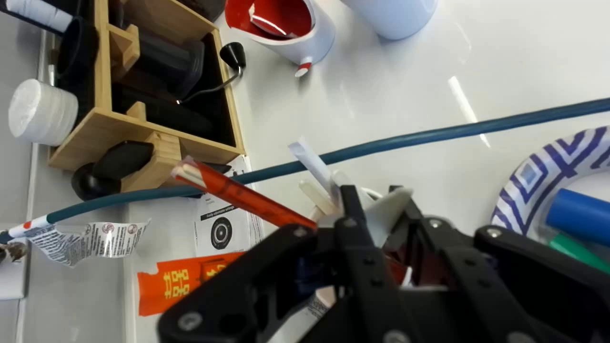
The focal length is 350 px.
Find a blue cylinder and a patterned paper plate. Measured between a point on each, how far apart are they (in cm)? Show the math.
Blue cylinder: pixel (579, 212), depth ~ 23.8 cm
Patterned paper plate: pixel (570, 158), depth ~ 24.6 cm
Offset across the image ~ 3.7 cm
Depth offset = 24.6 - 23.8 = 0.8 cm
Total distance = sqrt(offset across the image**2 + depth offset**2) = sqrt(3.7**2 + 0.8**2) = 3.8 cm
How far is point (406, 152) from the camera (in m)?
0.35
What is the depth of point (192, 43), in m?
0.56
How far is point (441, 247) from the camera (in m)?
0.11
